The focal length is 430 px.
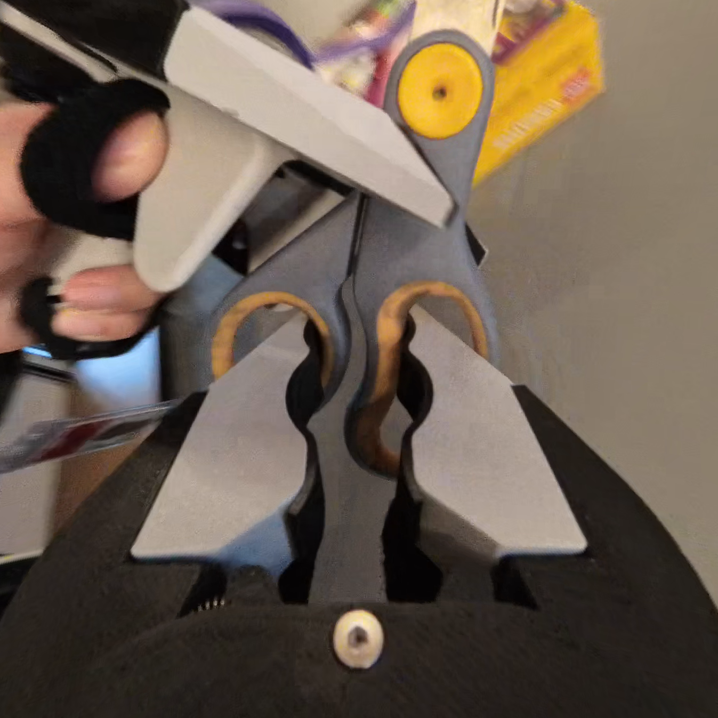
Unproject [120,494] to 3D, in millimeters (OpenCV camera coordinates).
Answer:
(-40, 22, 74)

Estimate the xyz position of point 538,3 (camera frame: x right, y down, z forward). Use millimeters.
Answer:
(91, -181, 208)

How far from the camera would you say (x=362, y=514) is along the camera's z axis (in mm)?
232

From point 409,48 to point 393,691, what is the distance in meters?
0.114

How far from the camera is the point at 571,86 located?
21.9cm

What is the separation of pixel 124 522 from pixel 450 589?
0.165 ft

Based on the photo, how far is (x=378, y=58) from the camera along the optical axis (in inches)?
10.44

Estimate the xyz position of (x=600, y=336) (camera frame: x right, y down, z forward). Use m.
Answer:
(0.110, -0.011, 0.193)

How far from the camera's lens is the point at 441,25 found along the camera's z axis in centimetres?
9.1

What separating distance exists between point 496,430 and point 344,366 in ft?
0.164

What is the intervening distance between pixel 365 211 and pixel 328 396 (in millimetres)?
52

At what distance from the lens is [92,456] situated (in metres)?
1.675

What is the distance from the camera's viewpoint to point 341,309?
0.118 m

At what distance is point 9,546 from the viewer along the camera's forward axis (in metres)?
1.570

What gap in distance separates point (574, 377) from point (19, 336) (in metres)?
0.224

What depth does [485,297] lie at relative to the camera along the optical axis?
0.114 m

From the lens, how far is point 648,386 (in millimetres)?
178
